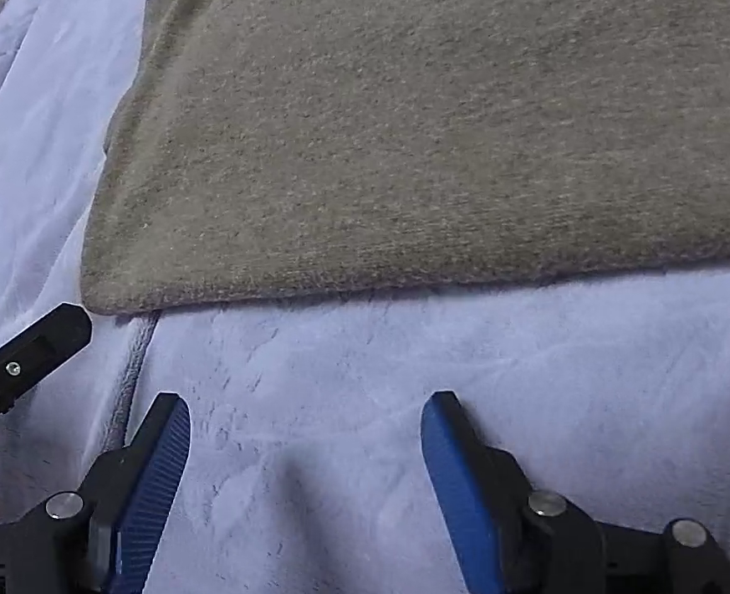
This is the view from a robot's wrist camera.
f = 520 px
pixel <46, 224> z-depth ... 29.5 centimeters.
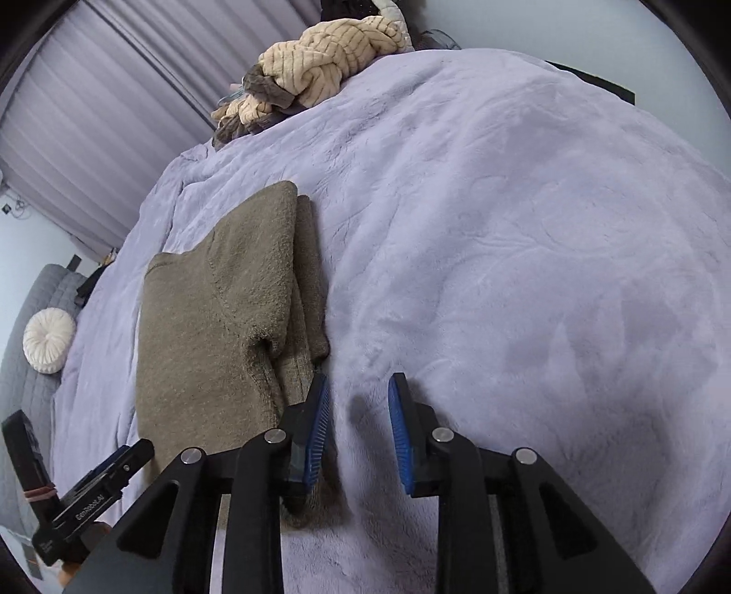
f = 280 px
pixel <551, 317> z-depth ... 9.4 centimeters.
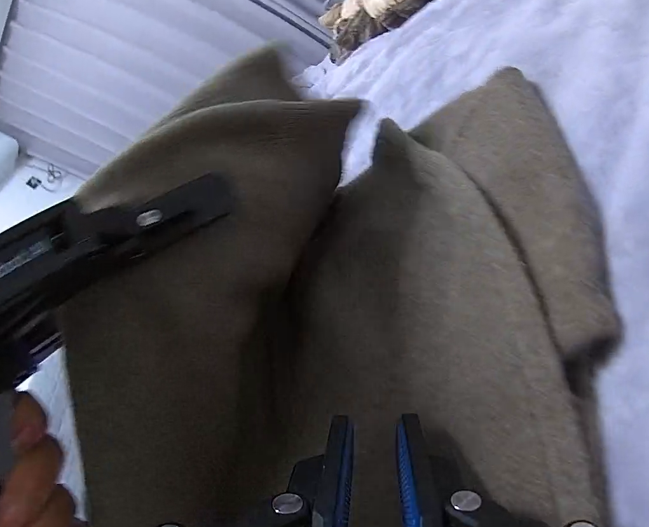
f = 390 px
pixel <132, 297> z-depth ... 12.6 centimeters.
